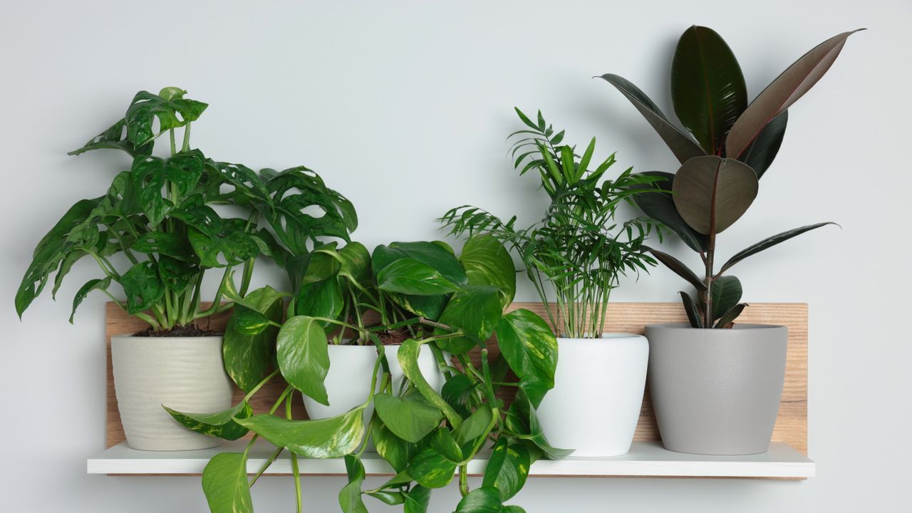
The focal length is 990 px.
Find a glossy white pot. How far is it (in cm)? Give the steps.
Position in the image: (358, 377)
Endpoints: (303, 397), (433, 357)
Apparent span = √((433 - 303)² + (397 - 357)²) = 136 px
Actual span ≈ 13.0 cm
Depth = focal length · actual span / apparent span = 990 · 13.0 / 136 = 94.6 cm
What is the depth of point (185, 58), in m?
1.10
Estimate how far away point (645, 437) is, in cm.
106.1
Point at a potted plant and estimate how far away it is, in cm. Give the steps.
Position in the image: (697, 209)
Endpoints: (712, 450), (722, 41)
Apparent span = √((722 - 712)² + (450 - 41)²) = 409 px
Actual span ≈ 40.6 cm
Depth = focal length · actual span / apparent span = 990 · 40.6 / 409 = 98.3 cm
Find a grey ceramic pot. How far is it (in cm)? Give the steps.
Position in the image: (717, 386)
Endpoints: (650, 388), (781, 385)
Apparent span = √((781 - 650)² + (388 - 385)²) = 131 px
Actual span ≈ 12.8 cm
Depth = focal length · actual span / apparent span = 990 · 12.8 / 131 = 96.7 cm
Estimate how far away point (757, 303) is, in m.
1.06
